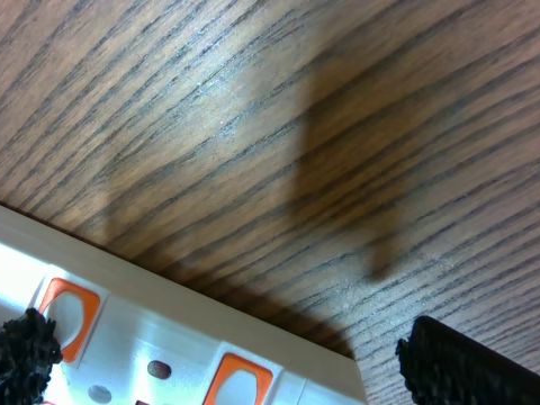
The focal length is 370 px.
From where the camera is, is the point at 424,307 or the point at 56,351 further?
the point at 424,307

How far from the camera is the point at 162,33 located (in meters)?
0.096

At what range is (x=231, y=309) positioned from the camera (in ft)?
0.384

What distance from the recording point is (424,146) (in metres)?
0.104

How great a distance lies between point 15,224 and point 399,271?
0.391 feet

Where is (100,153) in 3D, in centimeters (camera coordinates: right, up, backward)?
(-5.2, 1.5, -10.6)

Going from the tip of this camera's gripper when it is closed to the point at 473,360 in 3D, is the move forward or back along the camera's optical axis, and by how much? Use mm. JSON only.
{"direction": "back", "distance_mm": 20}

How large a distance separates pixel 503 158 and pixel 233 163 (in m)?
0.073

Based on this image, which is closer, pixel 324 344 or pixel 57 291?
pixel 57 291

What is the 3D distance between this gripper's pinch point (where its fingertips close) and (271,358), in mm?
18

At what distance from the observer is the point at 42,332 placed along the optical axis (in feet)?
0.276

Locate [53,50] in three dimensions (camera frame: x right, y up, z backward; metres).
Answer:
(-0.062, 0.043, -0.097)

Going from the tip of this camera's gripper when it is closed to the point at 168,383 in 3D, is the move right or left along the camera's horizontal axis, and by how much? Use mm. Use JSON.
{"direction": "left", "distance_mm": 20}

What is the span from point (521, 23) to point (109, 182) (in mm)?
117

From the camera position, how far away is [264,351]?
0.107m

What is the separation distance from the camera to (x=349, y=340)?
0.409ft

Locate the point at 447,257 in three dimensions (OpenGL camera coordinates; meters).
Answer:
(0.052, -0.016, -0.114)

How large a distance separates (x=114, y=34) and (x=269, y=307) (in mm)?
95

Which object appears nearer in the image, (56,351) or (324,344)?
(56,351)

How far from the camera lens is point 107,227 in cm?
11.4

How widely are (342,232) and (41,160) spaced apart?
9.6cm

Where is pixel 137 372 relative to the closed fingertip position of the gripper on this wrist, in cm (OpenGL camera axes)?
(-2.8, -1.4, -0.6)

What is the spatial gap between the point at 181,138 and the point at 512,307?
0.112m

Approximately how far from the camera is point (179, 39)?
9.6cm

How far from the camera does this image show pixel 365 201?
109mm
